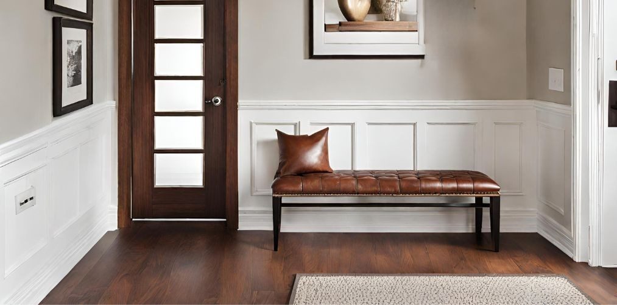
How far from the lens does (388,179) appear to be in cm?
413

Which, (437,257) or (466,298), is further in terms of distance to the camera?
(437,257)

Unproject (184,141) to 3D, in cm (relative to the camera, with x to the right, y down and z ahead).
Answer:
(-94, -9, 484)

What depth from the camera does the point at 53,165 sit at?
3.55m

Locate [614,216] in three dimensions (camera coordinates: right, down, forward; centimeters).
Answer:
(182, 38, 377)

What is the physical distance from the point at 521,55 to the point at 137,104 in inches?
113

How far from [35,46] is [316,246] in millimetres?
2134

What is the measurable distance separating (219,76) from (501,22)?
2095mm

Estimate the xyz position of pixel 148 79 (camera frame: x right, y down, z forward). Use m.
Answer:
(-1.21, -0.55, 4.79)

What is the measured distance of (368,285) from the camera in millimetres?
3449

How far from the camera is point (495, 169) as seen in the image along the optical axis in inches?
183

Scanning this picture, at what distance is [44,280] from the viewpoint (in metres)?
3.35

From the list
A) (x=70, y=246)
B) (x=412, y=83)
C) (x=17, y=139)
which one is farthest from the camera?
(x=412, y=83)

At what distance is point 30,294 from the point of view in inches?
125

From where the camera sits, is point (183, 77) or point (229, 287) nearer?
point (229, 287)

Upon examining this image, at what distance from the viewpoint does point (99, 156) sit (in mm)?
4488

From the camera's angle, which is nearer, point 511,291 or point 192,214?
point 511,291

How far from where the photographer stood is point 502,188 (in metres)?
4.65

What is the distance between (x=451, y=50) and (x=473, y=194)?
3.65 ft

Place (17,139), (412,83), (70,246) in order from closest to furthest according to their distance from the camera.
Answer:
(17,139) → (70,246) → (412,83)

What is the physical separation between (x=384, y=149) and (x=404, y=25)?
895 mm

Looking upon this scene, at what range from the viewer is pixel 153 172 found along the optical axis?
4859 millimetres

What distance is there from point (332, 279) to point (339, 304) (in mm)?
381
